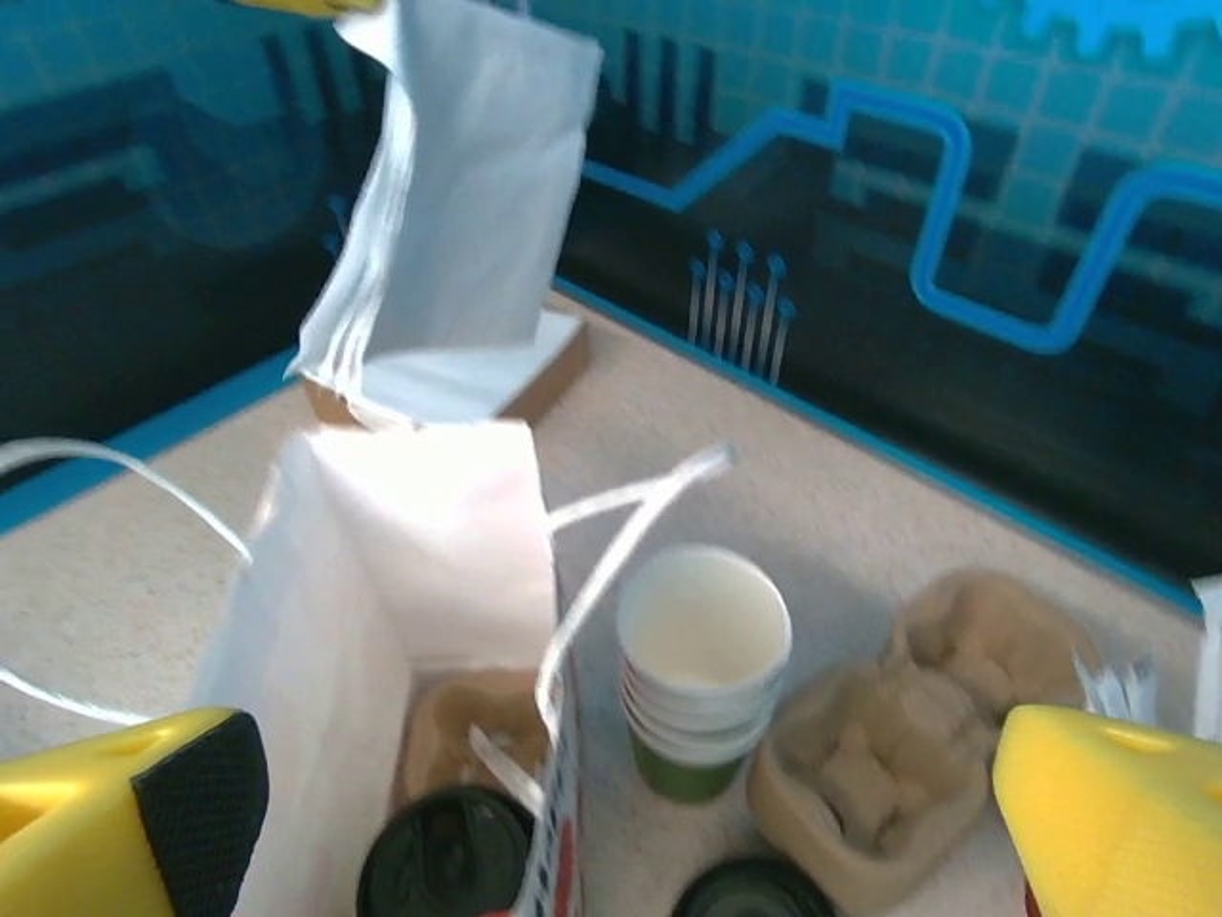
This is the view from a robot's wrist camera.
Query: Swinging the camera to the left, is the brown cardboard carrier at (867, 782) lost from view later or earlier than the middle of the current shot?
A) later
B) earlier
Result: B
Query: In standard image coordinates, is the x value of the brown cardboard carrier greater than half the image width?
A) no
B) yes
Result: B
